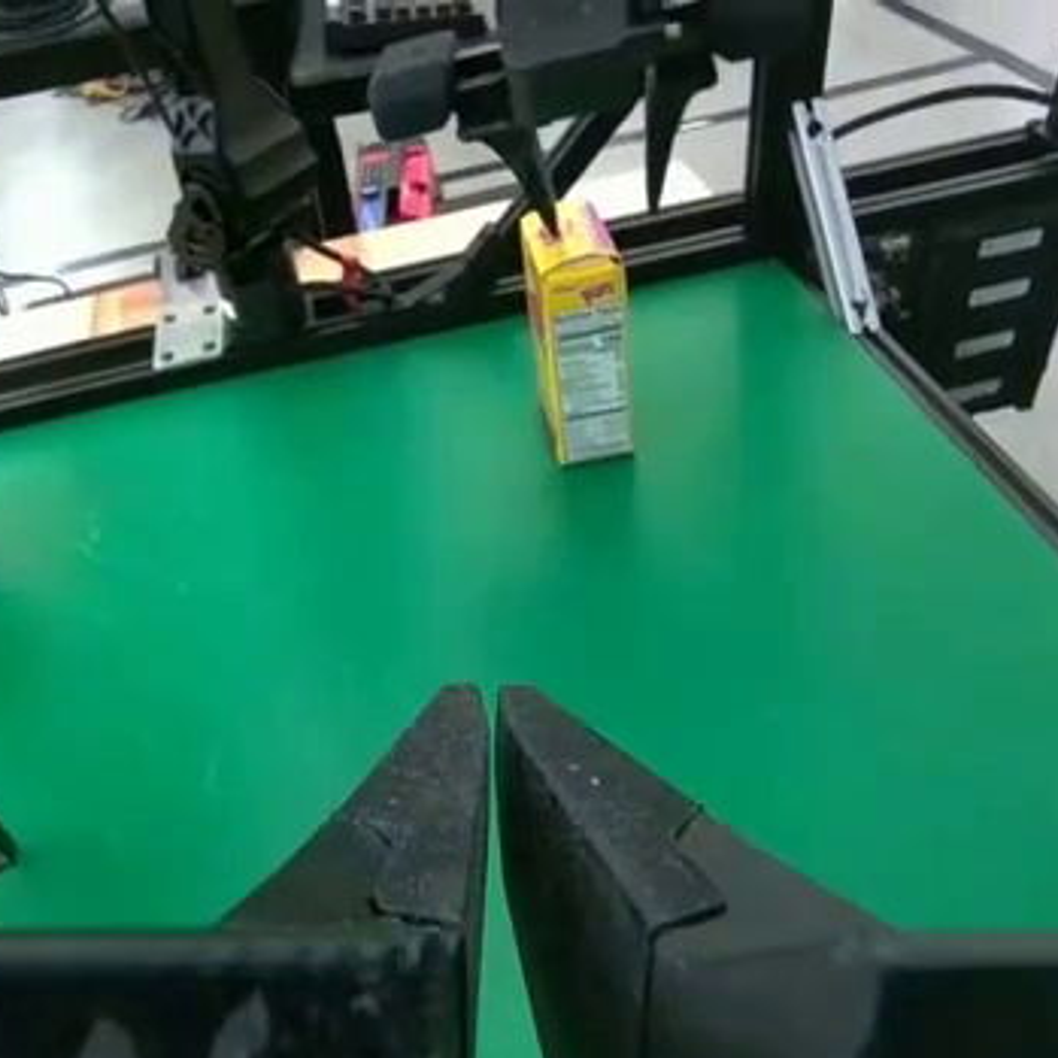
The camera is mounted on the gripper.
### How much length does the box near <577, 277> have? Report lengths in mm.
142

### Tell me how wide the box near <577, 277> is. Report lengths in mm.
45

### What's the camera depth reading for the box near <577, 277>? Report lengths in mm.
489

